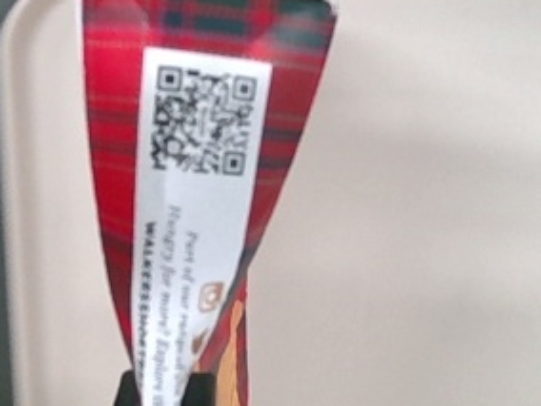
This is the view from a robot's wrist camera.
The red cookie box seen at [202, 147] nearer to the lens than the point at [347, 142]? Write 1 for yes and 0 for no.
1

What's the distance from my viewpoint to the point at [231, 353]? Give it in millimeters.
Approximately 165 millimeters.

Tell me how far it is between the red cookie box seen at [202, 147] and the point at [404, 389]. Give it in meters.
Approximately 0.244 meters.

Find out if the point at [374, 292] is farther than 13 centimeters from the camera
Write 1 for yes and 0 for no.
1

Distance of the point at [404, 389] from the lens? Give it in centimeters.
Approximately 33.3 centimeters.

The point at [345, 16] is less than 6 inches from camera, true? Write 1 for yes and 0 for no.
0

